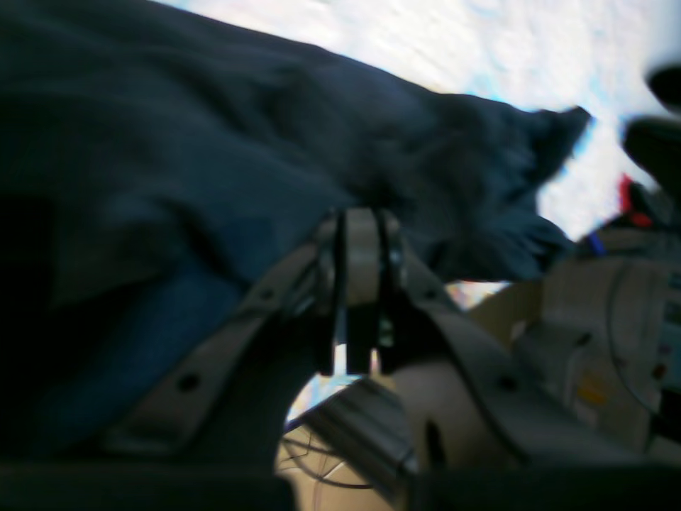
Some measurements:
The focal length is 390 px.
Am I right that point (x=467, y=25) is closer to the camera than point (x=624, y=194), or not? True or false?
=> true
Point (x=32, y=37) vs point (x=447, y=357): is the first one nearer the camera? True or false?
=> false
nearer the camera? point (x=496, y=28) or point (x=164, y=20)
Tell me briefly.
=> Checking point (x=496, y=28) against point (x=164, y=20), the one with less depth is point (x=164, y=20).
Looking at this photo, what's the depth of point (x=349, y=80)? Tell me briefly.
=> The z-distance from the camera to point (x=349, y=80) is 8.5 in.
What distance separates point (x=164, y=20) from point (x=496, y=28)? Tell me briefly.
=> From point (x=164, y=20) to point (x=496, y=28) it is 10.0 in.
